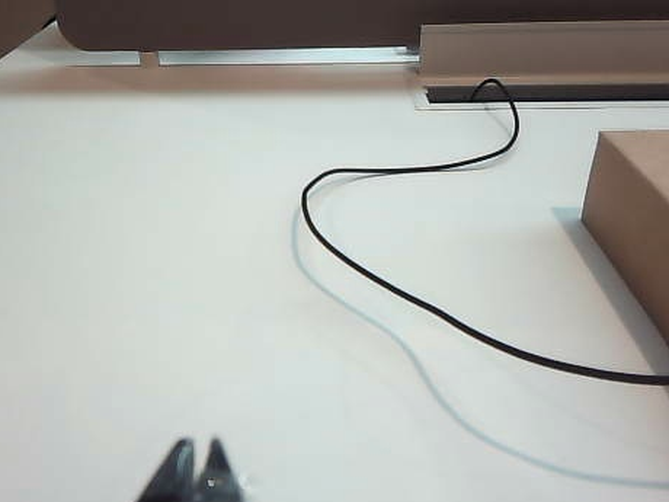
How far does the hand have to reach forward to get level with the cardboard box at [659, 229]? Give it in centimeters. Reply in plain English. To be level with the cardboard box at [659, 229], the gripper must still advance 23.8 centimeters.
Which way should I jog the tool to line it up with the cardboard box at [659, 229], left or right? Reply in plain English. To center on the cardboard box at [659, 229], the arm must translate right.
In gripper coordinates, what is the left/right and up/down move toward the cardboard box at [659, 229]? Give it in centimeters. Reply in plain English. The sideways and vertical offset from the gripper's axis to the cardboard box at [659, 229] is 21.7 centimeters right and 10.5 centimeters down.
